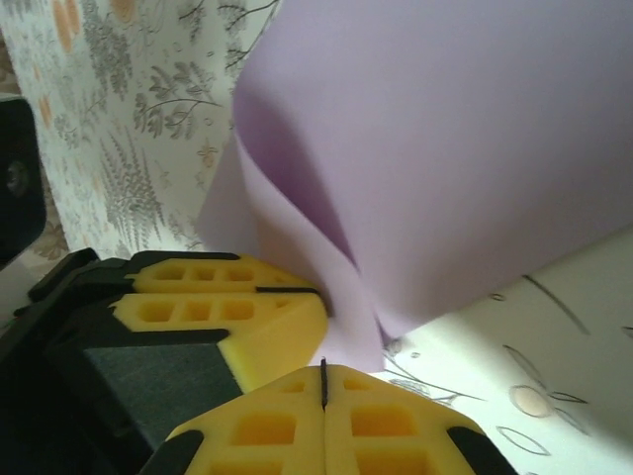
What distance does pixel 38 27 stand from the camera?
364mm

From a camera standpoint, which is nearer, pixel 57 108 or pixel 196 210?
pixel 196 210

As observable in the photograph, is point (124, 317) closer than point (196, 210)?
Yes

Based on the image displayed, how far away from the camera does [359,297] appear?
0.122 meters

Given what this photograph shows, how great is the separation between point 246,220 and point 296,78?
66mm

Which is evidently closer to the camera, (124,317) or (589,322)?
(589,322)

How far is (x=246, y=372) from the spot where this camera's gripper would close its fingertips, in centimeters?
2.4

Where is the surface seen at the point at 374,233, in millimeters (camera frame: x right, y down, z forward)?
(16, -1, 111)

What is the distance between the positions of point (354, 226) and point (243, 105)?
0.211 feet

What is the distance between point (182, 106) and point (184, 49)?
26 mm

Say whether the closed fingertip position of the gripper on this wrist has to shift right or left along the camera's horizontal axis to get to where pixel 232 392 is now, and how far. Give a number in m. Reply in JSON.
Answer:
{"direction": "left", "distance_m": 0.025}

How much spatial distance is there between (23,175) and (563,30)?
13.2 cm

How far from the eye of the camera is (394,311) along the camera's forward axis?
11.4cm

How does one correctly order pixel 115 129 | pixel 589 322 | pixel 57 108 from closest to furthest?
pixel 589 322 < pixel 115 129 < pixel 57 108

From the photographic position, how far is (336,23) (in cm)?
10.1

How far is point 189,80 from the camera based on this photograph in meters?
0.169

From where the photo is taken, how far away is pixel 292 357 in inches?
4.64

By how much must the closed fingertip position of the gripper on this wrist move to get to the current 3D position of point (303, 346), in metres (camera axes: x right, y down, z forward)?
(-0.006, -0.001, 0.028)

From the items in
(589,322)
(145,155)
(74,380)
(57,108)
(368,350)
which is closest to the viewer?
(589,322)

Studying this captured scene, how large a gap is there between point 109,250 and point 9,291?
1.001 feet

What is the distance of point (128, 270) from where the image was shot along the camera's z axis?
0.434ft

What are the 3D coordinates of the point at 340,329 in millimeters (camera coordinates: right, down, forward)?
(7, 32, 134)

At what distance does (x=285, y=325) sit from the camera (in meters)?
0.115

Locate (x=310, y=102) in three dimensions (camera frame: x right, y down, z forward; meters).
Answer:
(-0.003, -0.041, 0.116)

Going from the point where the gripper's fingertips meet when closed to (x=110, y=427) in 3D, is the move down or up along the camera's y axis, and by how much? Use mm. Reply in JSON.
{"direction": "down", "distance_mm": 19}

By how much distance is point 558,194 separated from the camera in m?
0.073
